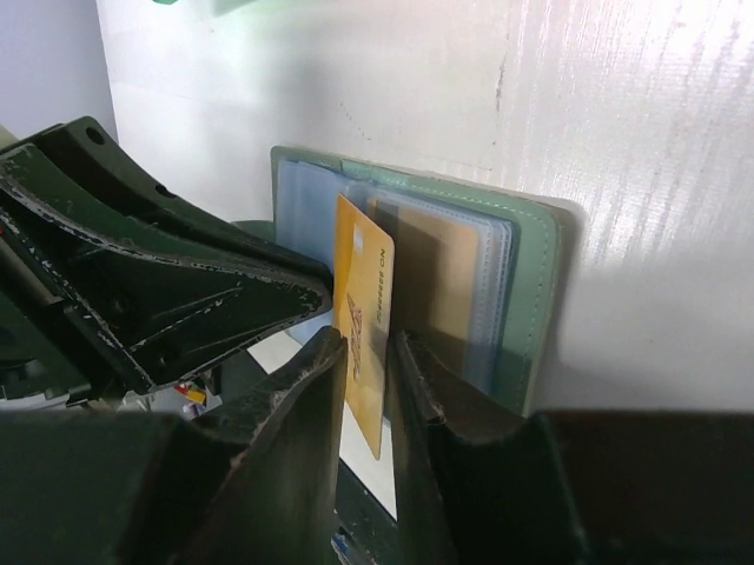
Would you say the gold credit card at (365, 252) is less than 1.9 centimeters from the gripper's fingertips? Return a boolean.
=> false
